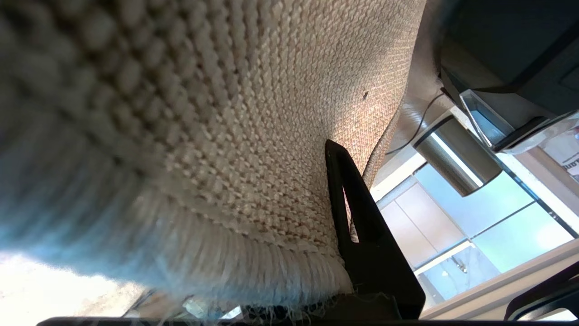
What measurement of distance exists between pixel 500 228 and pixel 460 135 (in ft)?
4.936

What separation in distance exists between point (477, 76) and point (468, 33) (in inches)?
2.58

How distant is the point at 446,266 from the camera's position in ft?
7.794

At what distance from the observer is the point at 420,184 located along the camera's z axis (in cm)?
241.1

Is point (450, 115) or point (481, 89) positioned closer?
point (481, 89)

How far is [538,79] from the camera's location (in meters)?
0.327

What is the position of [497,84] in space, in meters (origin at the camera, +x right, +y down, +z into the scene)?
(0.276, -0.110, 0.386)

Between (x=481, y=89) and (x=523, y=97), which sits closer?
(x=523, y=97)

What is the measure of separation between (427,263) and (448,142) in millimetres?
1579

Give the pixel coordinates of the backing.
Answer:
(203, 113)

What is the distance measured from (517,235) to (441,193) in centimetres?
58.5

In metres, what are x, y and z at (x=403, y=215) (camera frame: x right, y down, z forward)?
(0.945, 0.408, 2.435)

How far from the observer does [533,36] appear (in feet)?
1.070

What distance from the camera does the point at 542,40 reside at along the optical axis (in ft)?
1.046

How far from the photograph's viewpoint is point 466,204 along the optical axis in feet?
7.439

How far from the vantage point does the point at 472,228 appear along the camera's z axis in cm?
226.2

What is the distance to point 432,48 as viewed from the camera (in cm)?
53.0

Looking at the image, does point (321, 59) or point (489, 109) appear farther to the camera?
point (489, 109)
